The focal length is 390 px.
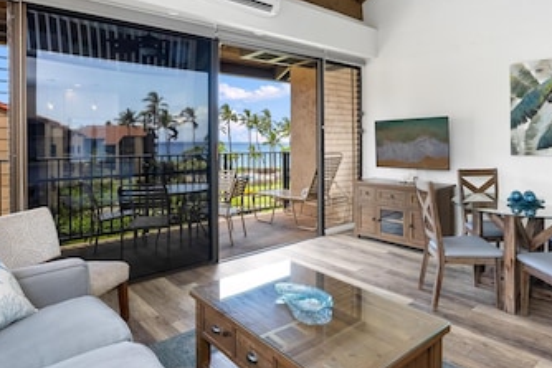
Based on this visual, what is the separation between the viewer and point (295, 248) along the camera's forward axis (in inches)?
182

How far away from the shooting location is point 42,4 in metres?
3.17

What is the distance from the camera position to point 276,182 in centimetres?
745

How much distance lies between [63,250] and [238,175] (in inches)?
91.5

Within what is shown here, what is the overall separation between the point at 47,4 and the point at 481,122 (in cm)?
399

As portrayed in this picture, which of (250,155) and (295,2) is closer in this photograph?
(295,2)

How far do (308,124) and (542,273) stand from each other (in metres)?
4.19

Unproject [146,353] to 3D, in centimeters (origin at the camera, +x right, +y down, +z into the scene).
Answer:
(-47, 65, 173)

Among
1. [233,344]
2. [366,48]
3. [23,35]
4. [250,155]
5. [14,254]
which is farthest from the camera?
[250,155]

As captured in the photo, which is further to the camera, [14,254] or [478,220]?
[478,220]

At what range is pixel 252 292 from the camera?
2248mm

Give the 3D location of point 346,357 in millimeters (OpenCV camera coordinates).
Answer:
(292, 656, 1552)

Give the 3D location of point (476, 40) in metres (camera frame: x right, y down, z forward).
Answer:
(2.20, -1.57, 3.80)

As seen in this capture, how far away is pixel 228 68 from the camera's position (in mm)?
6867

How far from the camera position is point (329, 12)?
449 centimetres

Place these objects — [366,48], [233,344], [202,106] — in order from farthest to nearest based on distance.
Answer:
[366,48], [202,106], [233,344]

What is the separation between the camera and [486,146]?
3.84 meters

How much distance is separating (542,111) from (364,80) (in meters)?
2.47

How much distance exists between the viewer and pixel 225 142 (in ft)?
24.3

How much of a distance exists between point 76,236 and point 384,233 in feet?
9.93

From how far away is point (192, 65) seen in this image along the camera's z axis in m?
3.91

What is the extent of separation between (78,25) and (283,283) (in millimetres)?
2650
